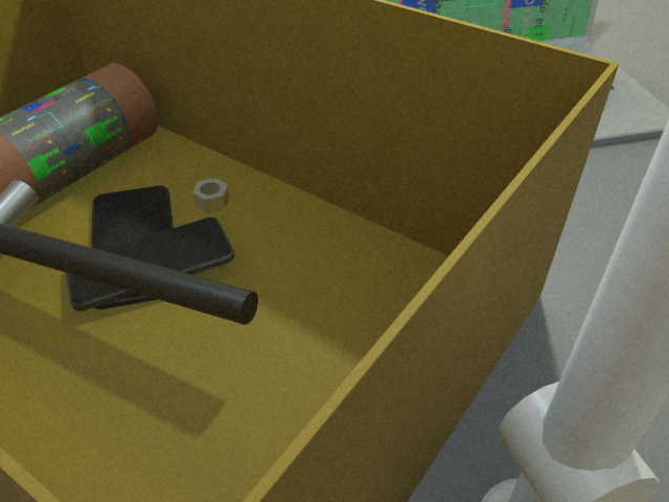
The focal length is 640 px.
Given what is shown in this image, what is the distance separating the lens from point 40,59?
2.378 feet

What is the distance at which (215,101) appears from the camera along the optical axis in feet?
2.194

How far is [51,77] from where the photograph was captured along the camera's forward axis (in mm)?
747

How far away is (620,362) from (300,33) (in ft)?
1.333

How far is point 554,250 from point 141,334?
345 mm

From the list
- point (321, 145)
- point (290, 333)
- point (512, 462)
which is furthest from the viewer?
point (321, 145)

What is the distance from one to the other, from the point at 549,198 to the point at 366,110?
206 millimetres

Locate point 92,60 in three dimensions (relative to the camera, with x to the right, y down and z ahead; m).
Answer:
(-0.292, -0.230, 0.761)

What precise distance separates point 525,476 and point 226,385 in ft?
0.797

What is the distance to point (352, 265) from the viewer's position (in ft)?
1.924

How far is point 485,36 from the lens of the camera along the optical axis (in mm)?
452

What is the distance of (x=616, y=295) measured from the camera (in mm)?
233

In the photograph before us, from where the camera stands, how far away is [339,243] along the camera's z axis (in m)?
0.608

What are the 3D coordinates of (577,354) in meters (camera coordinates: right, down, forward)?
(0.101, 0.043, 0.267)

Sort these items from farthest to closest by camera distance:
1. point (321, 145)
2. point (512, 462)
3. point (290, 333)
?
point (321, 145) > point (290, 333) > point (512, 462)

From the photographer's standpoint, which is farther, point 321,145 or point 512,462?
point 321,145

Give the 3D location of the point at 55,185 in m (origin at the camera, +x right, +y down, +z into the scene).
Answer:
(-0.276, -0.065, 0.624)

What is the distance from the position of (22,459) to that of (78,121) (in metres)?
0.333

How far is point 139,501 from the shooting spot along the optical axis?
16.54 inches

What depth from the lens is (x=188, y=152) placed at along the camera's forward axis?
0.717 meters

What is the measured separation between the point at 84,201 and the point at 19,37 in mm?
209

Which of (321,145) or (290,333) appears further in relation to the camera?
(321,145)
